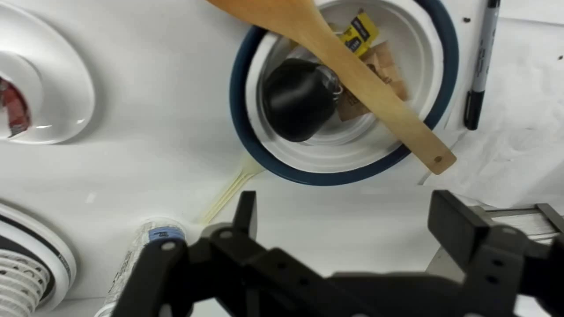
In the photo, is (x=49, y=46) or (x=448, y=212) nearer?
(x=448, y=212)

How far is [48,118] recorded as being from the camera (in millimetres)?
272

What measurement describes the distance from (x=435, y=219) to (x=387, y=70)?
6.02 inches

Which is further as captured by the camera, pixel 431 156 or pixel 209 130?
pixel 209 130

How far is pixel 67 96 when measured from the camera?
0.868 feet

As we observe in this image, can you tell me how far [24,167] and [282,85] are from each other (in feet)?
0.902

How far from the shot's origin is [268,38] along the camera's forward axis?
211 mm

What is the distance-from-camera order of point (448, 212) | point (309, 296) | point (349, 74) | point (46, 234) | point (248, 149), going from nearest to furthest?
point (309, 296) → point (448, 212) → point (349, 74) → point (248, 149) → point (46, 234)

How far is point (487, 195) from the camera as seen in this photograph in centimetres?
43.7

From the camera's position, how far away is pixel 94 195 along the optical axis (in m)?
0.352

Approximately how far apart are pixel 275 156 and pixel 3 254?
0.321 m

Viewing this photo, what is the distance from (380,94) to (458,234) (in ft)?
0.438

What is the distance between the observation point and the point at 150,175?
0.345m

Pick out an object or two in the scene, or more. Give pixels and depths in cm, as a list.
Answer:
- pale plastic fork [229, 193]: 37.6 cm
- wooden spoon [374, 90]: 23.9 cm
- white bowl [321, 157]: 29.7 cm

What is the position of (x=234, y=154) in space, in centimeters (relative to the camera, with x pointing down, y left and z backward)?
(-0.6, 5.3, -34.2)

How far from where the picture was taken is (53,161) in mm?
318

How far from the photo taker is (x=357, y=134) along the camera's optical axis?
0.298m

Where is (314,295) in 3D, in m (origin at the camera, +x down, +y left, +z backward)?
(0.033, -0.008, -0.079)
